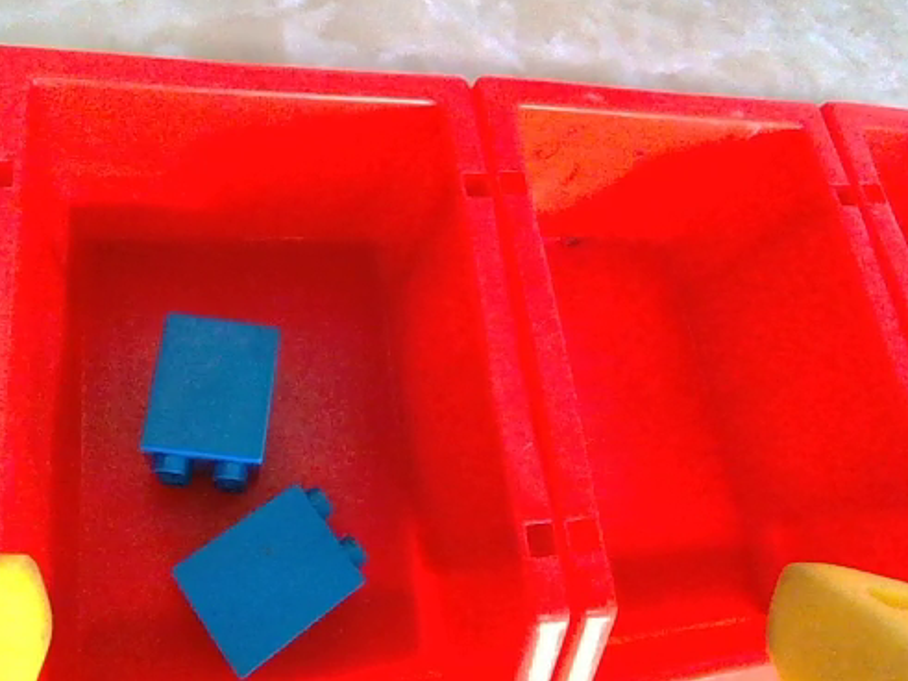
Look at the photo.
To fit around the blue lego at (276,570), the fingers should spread thirty-nine millimetres.
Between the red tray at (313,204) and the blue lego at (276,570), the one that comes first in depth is the blue lego.
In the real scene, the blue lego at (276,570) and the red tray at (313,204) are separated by one hundred twelve millimetres, point to point.
